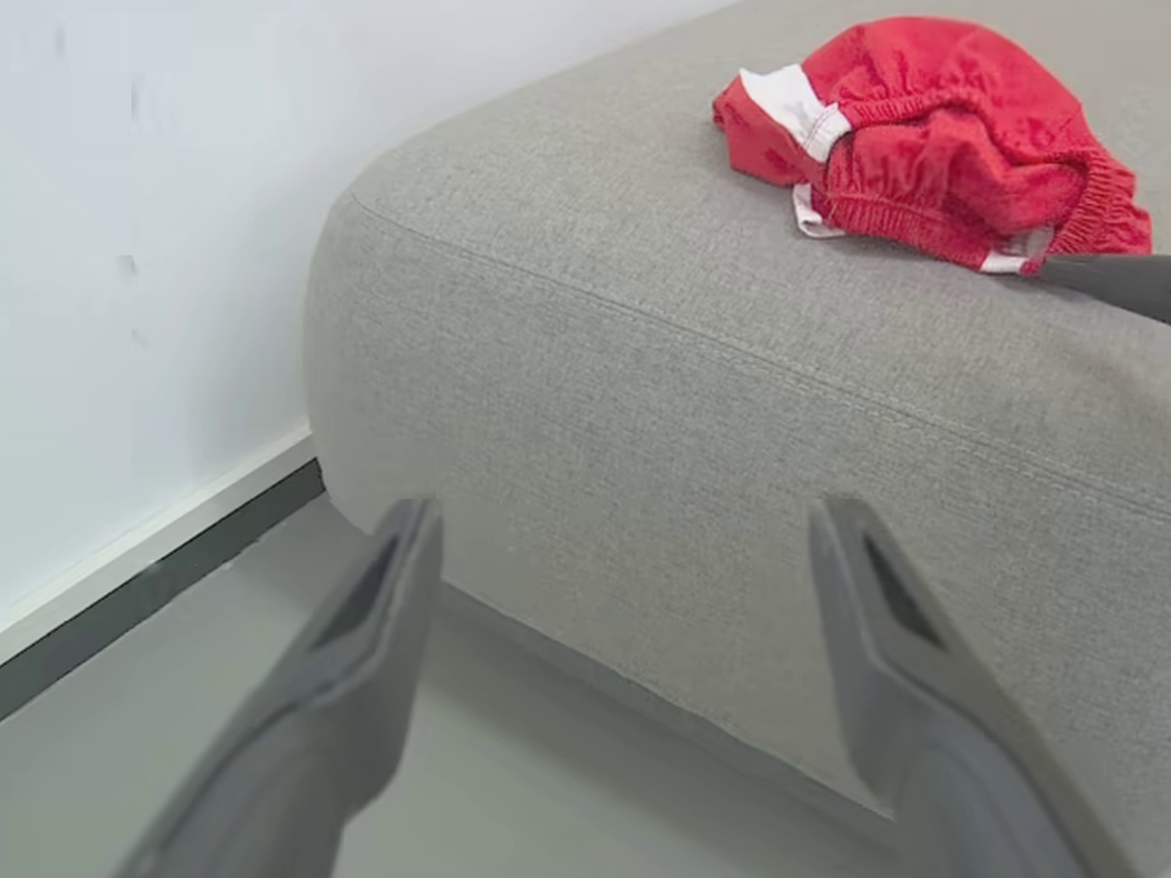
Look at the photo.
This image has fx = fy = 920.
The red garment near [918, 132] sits 41.3 centimetres from the camera.
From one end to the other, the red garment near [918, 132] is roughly 19.9 centimetres.
